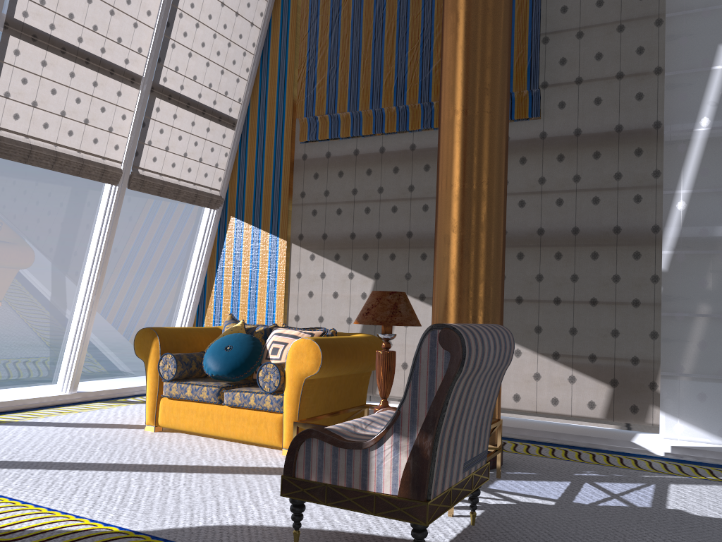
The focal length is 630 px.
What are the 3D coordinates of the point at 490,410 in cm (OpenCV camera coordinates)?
(54, 62, 294)

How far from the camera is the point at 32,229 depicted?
86.4 ft

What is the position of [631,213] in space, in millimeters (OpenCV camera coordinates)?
(2231, -557, 5431)

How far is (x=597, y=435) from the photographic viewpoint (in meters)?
5.12

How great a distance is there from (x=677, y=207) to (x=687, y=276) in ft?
1.90

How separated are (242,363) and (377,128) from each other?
3.05 meters

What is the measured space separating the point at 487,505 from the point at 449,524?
399 millimetres

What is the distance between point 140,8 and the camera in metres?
5.85

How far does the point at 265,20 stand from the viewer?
7.27 m

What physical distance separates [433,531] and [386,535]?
0.79 feet

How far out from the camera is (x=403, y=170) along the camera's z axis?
645 cm

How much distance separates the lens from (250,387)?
185 inches

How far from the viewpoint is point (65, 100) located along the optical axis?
17.9 ft

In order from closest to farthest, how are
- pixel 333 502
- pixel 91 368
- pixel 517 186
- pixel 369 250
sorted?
pixel 333 502 < pixel 517 186 < pixel 369 250 < pixel 91 368

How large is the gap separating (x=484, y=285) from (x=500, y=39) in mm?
1707

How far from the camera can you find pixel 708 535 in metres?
3.02

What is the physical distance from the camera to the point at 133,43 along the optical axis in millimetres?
5878

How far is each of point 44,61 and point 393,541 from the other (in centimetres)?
476

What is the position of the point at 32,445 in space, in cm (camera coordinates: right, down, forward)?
(-236, 116, 431)

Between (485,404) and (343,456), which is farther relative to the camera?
(485,404)

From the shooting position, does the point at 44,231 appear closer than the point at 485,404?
No

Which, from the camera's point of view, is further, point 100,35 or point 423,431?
point 100,35

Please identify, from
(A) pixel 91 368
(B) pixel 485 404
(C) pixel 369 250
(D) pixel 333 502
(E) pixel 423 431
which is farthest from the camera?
(A) pixel 91 368
